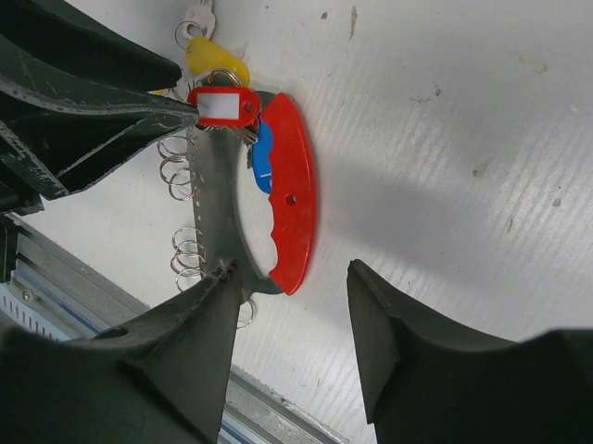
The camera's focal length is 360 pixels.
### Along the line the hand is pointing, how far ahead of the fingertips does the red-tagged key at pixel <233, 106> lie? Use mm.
104 mm

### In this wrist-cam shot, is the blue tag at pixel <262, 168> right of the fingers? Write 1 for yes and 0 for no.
0

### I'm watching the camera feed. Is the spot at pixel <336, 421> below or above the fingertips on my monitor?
below

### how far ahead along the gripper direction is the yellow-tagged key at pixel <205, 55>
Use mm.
137 mm

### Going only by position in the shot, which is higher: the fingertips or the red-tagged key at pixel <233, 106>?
the red-tagged key at pixel <233, 106>

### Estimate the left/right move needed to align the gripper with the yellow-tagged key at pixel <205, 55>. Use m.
left by 0.055 m

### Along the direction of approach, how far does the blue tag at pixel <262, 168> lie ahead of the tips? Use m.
0.084 m

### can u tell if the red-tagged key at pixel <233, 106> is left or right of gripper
left

